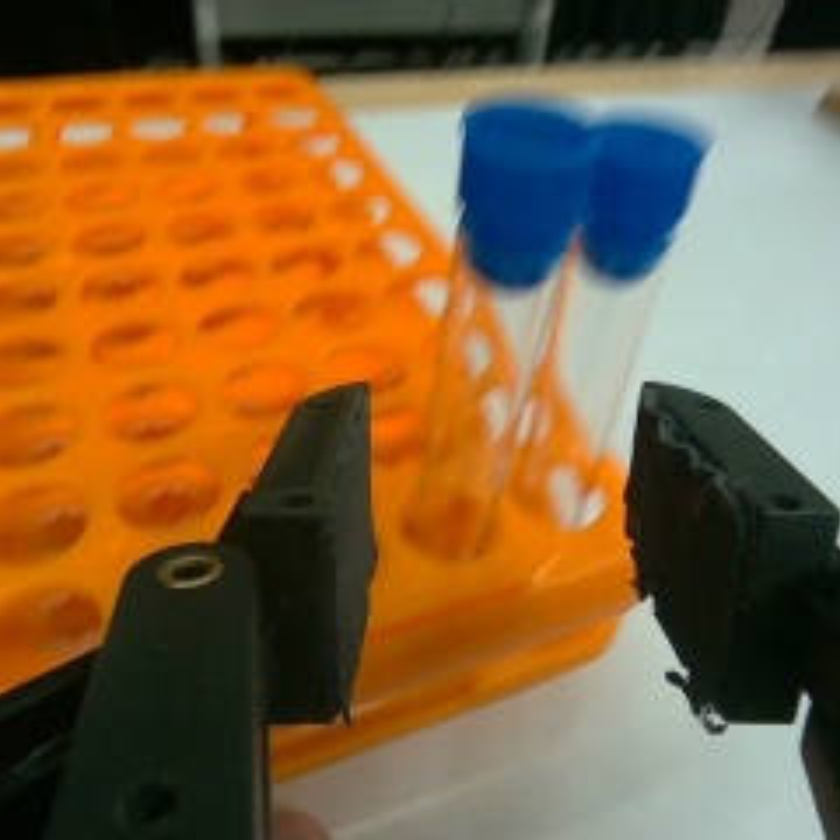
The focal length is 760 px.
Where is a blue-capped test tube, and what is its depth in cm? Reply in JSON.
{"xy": [530, 141], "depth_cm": 8.8}
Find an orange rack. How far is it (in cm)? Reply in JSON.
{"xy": [194, 260], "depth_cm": 19.0}
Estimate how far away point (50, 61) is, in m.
1.517
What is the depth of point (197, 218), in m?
0.207
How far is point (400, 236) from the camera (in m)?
0.210
